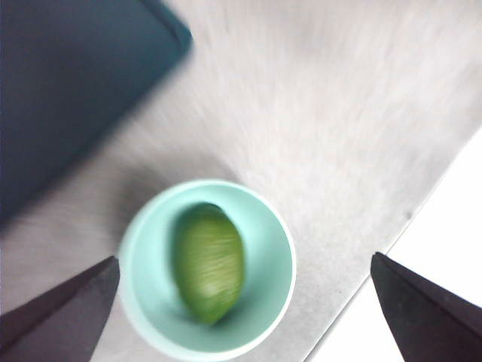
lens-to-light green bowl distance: 24.8 centimetres.
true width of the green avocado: 5.1 centimetres.
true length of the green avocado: 8.7 centimetres.
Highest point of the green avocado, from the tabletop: 4.5 centimetres.
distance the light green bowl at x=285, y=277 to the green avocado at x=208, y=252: 5.9 centimetres.
